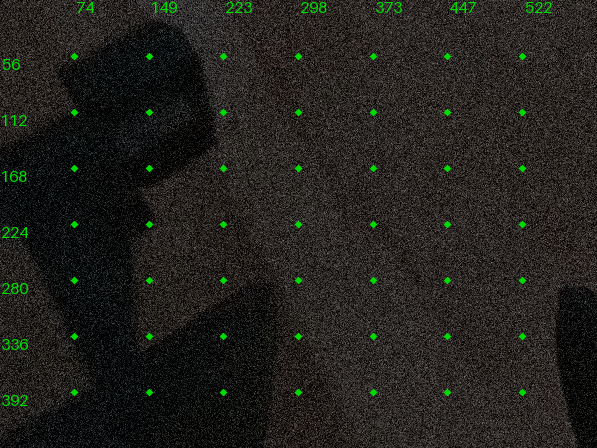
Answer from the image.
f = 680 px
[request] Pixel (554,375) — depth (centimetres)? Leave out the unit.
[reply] 22
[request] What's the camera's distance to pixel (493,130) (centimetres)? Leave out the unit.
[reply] 29
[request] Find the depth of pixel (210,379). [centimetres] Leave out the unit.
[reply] 7
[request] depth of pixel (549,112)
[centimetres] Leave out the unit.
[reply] 29
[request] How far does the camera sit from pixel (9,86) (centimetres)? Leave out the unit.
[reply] 37
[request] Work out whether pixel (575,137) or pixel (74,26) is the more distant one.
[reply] pixel (74,26)
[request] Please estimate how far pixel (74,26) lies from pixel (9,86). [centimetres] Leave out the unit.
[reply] 5
